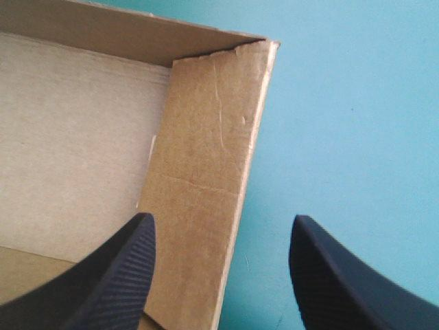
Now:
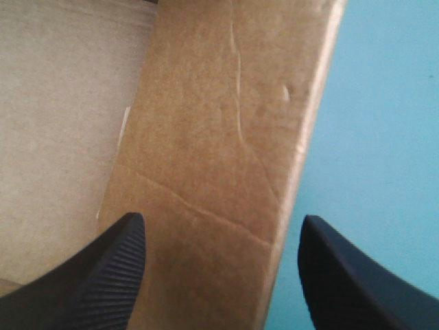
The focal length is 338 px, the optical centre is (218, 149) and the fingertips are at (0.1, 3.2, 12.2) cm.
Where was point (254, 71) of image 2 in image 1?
[228, 109]
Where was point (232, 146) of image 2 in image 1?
[218, 150]
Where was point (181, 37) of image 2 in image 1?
[187, 91]
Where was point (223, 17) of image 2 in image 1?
[211, 80]
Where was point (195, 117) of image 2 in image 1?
[197, 137]
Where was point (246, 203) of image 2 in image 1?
[225, 177]
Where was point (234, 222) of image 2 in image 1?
[220, 188]
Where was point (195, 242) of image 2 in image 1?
[199, 203]
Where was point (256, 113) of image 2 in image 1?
[229, 131]
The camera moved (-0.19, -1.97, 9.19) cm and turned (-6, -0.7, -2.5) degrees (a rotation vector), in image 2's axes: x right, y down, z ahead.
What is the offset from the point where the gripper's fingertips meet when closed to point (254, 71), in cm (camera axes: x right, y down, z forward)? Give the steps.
Same point in image 1: (228, 109)
Lens distortion: small
Without the rotation = (228, 109) rotated by (6, 0.7, 2.5) degrees = (235, 73)
Parallax in x = 235 - 254 = -19 px
Pixels from centre = 235 - 218 = 17 px
Depth = (focal length * move right - pixels from centre * move ahead) / parallax = (338 * (-0.19) - 17 * 9.19) / (-19) = (-64.22 - 156.23) / (-19) = -220.45 / (-19) = 11.6 cm
Right of the camera = (x - centre x) * depth / focal length = (254 - 218) * 11.6 / 338 = 1.2 cm
Down from the camera = (y - centre y) * depth / focal length = (71 - 149) * 11.6 / 338 = -2.7 cm
Offset = (right, down, depth) - fingertips = (1.2, -2.7, 11.6) - (0.1, 3.2, 12.2) = (1.1, -5.9, -0.6) cm
Would the fingertips close on that exact spot? no
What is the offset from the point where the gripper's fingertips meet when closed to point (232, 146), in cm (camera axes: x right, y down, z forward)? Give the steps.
Same point in image 1: (218, 150)
Lens distortion: small
Without the rotation = (218, 150) rotated by (6, 0.7, 2.5) degrees = (223, 115)
Parallax in y = 115 - 146 = -31 px
Pixels from centre = 115 - 149 = -34 px
Depth = (focal length * move down - pixels from centre * move ahead) / parallax = (338 * (-1.97) - (-34) * 9.19) / (-31) = (-665.86 - (-312.46)) / (-31) = -353.4 / (-31) = 11.4 cm
Right of the camera = (x - centre x) * depth / focal length = (232 - 218) * 11.4 / 338 = 0.5 cm
Down from the camera = (y - centre y) * depth / focal length = (146 - 149) * 11.4 / 338 = -0.1 cm
Offset = (right, down, depth) - fingertips = (0.5, -0.1, 11.4) - (0.1, 3.2, 12.2) = (0.4, -3.3, -0.8) cm
Would the fingertips close on that exact spot? no
